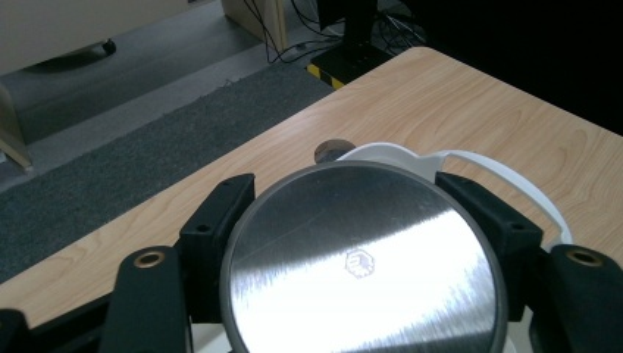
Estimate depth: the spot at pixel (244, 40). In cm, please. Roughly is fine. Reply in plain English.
From where the picture was taken, the spot at pixel (244, 40) is about 171 cm away.
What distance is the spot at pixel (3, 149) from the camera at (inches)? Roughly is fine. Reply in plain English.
The estimated depth of the spot at pixel (3, 149) from the camera is 45 in.
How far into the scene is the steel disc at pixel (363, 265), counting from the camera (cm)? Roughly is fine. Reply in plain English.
From the viewpoint of this photo, the steel disc at pixel (363, 265) is 6 cm away.
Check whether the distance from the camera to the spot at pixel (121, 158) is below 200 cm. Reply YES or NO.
YES.
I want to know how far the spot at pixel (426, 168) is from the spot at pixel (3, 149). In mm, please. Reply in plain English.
The spot at pixel (3, 149) lies at a distance from the spot at pixel (426, 168) of about 1505 mm.
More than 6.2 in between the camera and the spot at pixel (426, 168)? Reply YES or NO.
YES.
